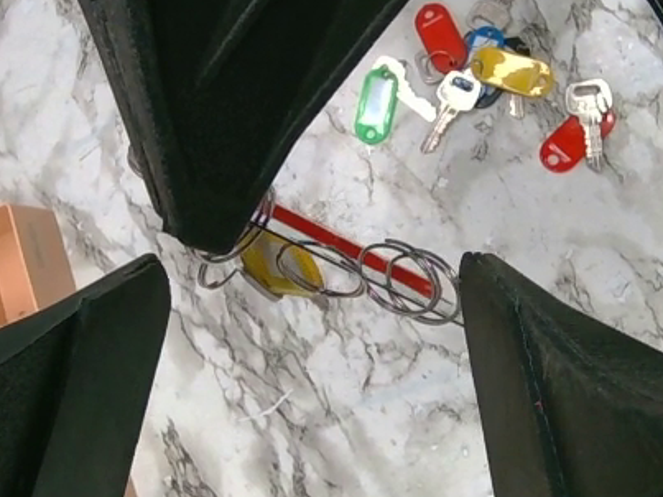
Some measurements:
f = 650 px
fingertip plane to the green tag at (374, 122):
0.21 metres
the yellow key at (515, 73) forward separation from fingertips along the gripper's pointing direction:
0.21 metres
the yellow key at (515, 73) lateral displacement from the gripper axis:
right: 0.11 metres
